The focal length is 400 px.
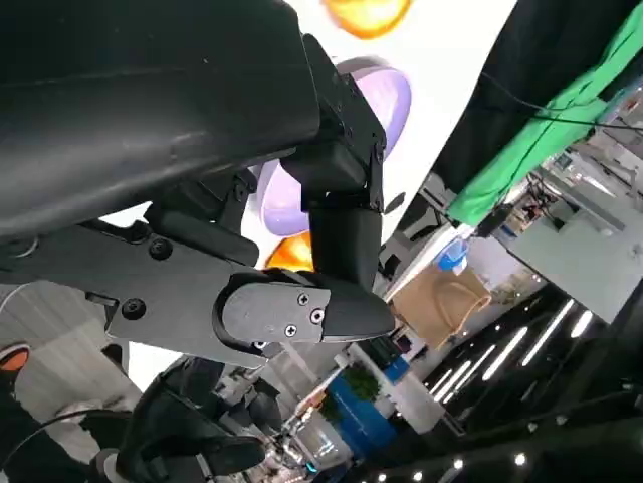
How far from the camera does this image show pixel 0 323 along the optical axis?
114.0 centimetres

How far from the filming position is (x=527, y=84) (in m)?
0.667

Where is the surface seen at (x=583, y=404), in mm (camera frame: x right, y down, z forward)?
(2044, 1288, 3118)

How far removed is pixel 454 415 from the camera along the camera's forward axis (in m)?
4.687

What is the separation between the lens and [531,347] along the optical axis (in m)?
4.495

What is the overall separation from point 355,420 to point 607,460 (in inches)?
113.39

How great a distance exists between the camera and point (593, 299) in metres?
1.117

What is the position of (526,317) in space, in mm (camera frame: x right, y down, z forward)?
(2706, 1010, 5323)

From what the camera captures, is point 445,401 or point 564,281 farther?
point 445,401

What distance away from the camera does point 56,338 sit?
136.7 cm

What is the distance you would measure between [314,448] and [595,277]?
449.6cm

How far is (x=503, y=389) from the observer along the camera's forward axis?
169.96 inches

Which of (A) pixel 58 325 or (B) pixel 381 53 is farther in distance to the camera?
(A) pixel 58 325

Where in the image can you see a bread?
(364, 13)

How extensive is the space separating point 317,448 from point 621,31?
5.164 meters

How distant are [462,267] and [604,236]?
447 mm

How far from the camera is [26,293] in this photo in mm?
1136

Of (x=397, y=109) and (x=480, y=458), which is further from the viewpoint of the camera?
(x=480, y=458)

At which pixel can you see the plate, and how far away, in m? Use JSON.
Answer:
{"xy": [394, 101], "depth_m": 0.382}
